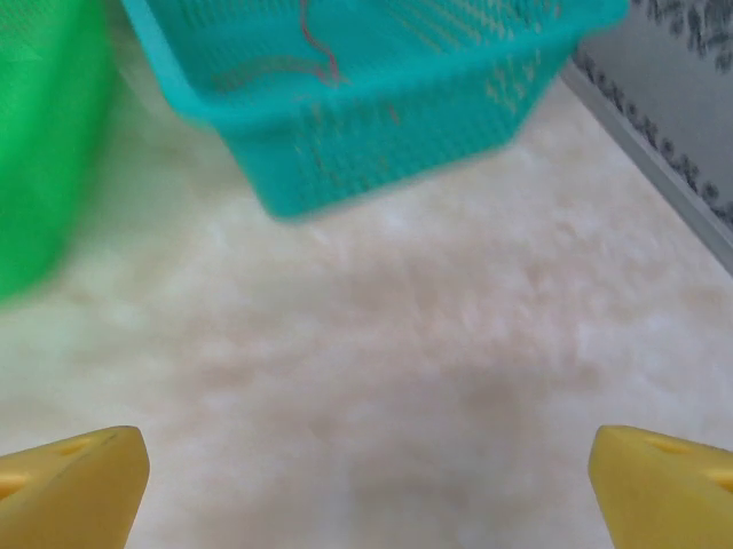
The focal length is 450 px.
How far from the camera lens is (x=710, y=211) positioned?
1.129 ft

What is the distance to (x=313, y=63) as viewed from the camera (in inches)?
16.04

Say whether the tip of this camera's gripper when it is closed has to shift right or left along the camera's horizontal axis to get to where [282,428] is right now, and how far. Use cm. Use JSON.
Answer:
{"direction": "left", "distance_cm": 4.0}

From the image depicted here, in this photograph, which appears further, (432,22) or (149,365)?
(432,22)

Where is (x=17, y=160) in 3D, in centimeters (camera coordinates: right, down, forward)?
(-15.3, -5.2, 19.5)

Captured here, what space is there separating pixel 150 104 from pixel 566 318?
361mm

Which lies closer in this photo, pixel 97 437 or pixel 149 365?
pixel 97 437

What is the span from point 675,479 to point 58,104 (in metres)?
0.327

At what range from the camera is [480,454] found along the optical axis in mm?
202

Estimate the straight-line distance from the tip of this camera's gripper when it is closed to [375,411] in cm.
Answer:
12.5

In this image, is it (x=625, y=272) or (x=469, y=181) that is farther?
(x=469, y=181)

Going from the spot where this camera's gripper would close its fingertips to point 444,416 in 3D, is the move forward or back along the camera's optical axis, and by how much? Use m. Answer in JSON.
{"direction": "forward", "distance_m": 0.120}

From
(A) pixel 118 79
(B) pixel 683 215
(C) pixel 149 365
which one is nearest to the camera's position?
(C) pixel 149 365

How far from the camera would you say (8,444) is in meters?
0.205

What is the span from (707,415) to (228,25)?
491mm

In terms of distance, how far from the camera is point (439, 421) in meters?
0.212

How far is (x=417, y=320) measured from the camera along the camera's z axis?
24.6 cm

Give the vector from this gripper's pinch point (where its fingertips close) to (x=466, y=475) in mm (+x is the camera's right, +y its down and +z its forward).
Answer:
(43, 51, 104)

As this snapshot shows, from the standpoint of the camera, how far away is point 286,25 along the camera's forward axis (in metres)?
0.453

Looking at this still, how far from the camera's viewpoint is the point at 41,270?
25.5 cm

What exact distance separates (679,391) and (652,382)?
0.013m

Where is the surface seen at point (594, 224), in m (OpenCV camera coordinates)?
(0.148, -0.035, 0.290)

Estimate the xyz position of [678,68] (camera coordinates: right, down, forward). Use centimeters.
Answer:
(26.0, -17.7, 37.2)

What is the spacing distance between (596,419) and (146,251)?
0.267m

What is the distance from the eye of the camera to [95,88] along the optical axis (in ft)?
1.105

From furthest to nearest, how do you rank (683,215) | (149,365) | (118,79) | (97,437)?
(118,79) > (683,215) > (149,365) > (97,437)

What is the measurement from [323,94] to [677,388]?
22.0cm
